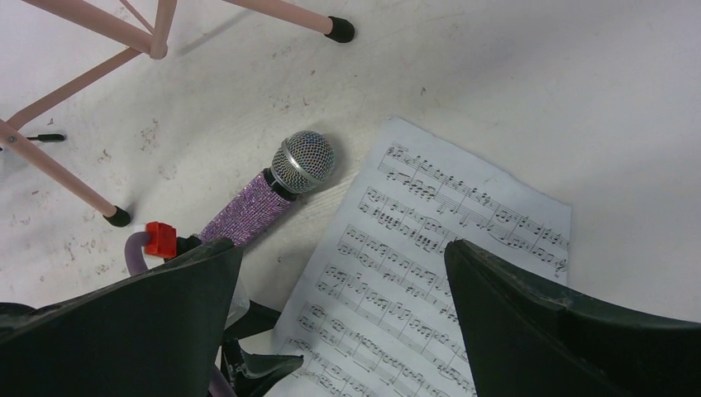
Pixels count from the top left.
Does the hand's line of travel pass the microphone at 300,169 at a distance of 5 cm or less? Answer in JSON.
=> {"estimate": false}
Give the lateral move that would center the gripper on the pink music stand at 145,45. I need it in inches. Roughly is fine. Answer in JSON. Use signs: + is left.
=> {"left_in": 7}
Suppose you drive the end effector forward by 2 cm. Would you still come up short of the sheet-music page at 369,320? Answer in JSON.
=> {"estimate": true}
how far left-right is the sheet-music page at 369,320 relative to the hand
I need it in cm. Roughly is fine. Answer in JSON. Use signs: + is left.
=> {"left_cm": -2}
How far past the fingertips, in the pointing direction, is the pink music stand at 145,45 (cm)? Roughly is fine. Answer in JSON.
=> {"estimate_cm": 24}
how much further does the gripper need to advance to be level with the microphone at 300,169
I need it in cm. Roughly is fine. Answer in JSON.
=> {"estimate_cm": 13}
